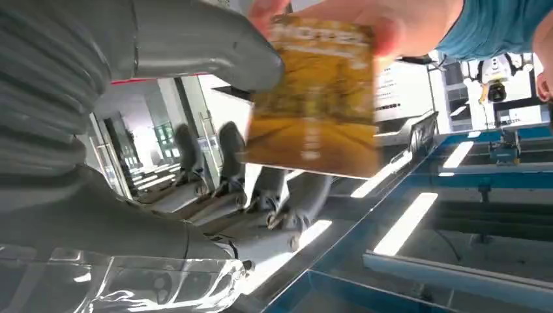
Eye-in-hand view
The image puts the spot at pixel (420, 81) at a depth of 18.9 feet.
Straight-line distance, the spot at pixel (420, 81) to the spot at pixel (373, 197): 10.9 feet.
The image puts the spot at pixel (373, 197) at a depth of 12.5 feet.
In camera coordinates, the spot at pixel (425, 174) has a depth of 12.8 feet.
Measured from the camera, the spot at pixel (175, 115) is 12.3 feet away.
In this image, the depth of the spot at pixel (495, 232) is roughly 9.2 feet.
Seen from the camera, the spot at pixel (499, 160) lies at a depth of 10.9 feet.
